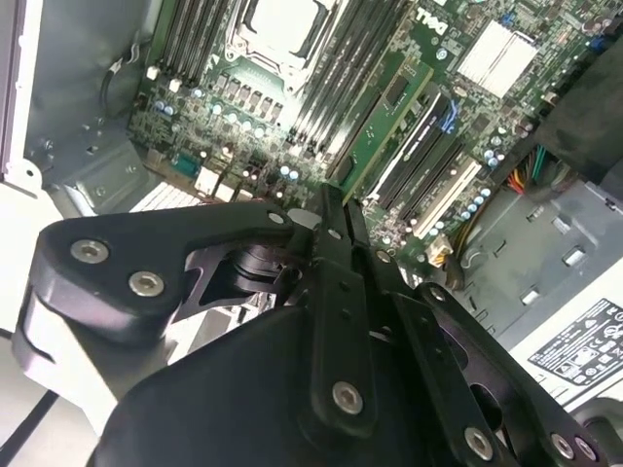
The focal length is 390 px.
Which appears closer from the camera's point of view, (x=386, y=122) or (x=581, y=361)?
(x=386, y=122)

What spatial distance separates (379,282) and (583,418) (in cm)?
57.9

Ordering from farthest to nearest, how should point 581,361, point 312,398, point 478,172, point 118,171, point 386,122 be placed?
1. point 478,172
2. point 118,171
3. point 581,361
4. point 386,122
5. point 312,398

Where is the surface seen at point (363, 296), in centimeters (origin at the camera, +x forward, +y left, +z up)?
(9.3, -1.3, -1.6)

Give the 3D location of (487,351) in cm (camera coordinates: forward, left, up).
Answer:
(10.2, -4.7, -3.2)

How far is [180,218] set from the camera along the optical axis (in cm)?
9.2

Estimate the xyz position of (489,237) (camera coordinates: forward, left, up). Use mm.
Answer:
(336, -157, -6)

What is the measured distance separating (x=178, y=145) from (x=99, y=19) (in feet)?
0.428

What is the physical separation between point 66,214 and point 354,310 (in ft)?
0.736

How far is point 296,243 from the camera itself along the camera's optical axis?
11.8 cm

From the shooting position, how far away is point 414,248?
39.2 cm

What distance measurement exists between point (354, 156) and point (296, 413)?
0.125 m

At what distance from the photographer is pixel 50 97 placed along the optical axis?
0.749 feet

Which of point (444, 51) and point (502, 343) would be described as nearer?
point (502, 343)

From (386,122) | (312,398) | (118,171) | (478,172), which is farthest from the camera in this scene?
(478,172)

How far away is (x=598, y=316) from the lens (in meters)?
0.235

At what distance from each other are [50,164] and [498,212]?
1.135 ft

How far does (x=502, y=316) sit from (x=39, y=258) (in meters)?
0.287

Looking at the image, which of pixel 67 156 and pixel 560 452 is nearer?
pixel 560 452

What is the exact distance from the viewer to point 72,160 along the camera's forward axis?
0.845 ft

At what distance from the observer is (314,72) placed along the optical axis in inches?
12.44

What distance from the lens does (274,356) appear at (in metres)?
0.073

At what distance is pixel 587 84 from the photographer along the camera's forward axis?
26.7 cm
